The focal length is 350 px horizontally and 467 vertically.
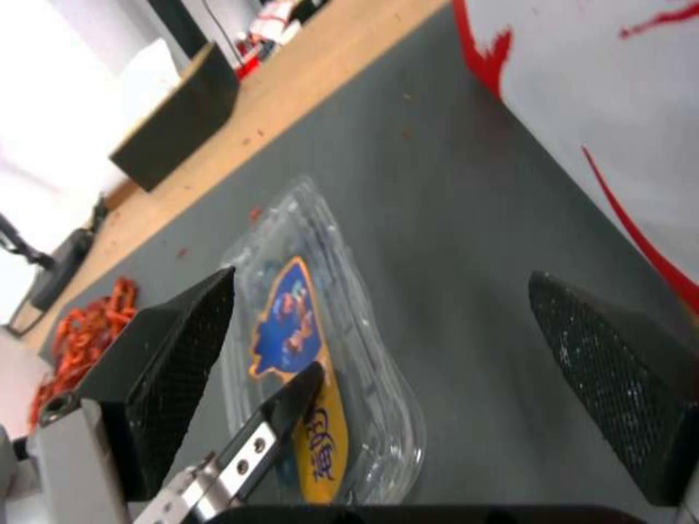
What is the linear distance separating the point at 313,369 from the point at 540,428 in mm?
130

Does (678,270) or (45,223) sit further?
(45,223)

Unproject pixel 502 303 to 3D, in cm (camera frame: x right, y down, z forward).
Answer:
(8.4, 1.6, 19.4)

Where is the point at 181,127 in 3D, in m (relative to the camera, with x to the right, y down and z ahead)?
(-0.288, -0.178, 0.603)

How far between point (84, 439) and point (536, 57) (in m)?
0.183

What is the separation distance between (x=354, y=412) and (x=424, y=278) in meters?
0.078

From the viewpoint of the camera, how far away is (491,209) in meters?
0.226

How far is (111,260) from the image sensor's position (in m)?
0.631

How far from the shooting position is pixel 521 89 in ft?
0.609

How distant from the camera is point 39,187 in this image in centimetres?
80.8

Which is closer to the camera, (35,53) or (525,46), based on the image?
(525,46)

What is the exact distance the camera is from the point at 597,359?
92 millimetres

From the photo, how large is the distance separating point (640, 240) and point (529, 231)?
0.205 ft

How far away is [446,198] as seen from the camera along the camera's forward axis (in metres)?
0.253

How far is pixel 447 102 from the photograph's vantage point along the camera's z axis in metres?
0.303

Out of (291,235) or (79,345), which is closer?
(291,235)

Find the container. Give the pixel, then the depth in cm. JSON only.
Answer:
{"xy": [313, 319], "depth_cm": 26.8}

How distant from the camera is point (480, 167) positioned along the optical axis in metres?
0.247
